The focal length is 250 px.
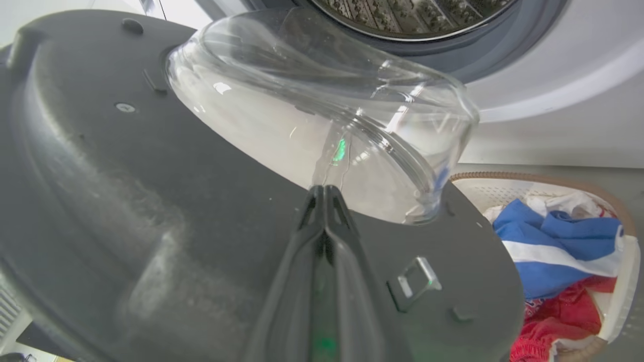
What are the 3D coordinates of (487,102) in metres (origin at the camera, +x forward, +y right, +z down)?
(0.352, 0.243, -0.110)

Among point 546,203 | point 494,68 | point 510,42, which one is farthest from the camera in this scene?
point 546,203

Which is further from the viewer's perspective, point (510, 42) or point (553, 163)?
point (553, 163)

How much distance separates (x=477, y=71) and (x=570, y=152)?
8.21 inches

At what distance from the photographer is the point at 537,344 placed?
275 mm

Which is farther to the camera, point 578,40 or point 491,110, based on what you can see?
point 491,110

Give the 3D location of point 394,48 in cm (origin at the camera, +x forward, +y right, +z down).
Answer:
(40.1, 12.2, -21.3)

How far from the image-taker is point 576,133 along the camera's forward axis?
0.32 metres

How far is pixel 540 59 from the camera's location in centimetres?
25.0

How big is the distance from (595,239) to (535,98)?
20.4cm

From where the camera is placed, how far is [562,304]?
0.33 meters

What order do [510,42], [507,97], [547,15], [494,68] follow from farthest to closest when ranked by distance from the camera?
[507,97] → [494,68] → [510,42] → [547,15]

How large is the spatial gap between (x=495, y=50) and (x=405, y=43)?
0.17 metres

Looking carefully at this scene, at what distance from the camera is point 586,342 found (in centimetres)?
26.1

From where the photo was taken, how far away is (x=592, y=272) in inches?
11.53

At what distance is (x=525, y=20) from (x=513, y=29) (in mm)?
13

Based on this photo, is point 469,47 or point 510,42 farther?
point 469,47

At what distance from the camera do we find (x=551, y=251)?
0.33 meters

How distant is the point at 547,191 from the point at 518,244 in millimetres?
93

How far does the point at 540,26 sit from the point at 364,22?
27.0 centimetres

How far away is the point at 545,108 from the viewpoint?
29.9 centimetres

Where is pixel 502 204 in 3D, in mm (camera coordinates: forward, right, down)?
(476, 358, 50)

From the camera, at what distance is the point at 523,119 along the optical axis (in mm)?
336
